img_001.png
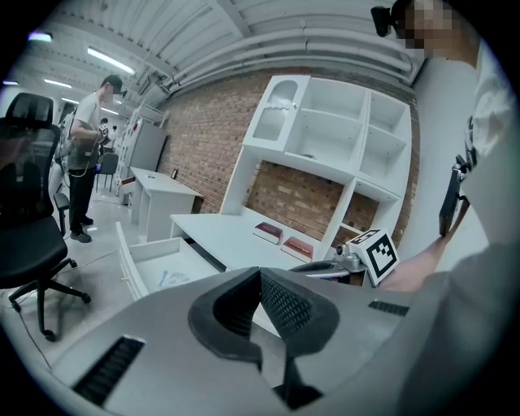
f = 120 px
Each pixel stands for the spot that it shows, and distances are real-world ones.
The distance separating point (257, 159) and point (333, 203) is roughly 69.5 cm.
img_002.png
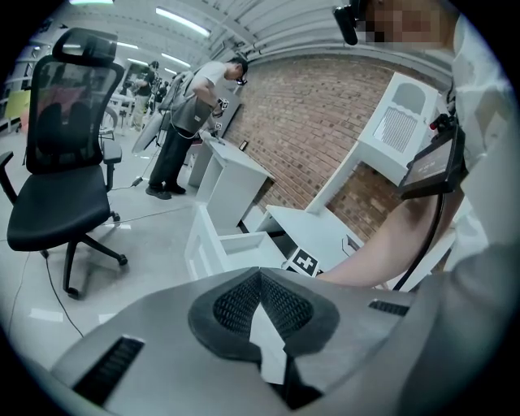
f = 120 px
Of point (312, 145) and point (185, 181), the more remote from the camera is point (185, 181).
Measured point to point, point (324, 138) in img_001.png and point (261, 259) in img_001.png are 90.8 cm apart.
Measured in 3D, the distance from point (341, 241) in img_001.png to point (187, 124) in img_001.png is 253.7 cm.
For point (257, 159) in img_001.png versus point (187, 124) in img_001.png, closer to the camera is point (257, 159) in img_001.png.
